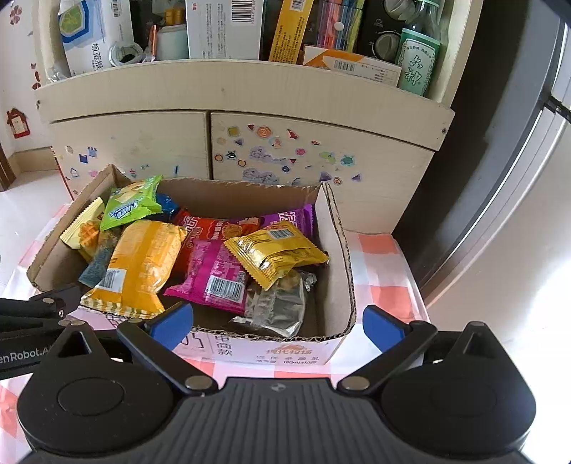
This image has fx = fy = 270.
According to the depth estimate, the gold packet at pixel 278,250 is 24 centimeters from the camera.
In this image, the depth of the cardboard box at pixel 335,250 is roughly 25 centimeters.
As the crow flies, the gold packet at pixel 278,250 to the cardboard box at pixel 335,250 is 5 centimeters.
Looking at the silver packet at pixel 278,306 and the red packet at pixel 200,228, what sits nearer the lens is the silver packet.
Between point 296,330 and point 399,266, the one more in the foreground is point 296,330.
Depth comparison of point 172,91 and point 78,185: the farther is point 78,185.
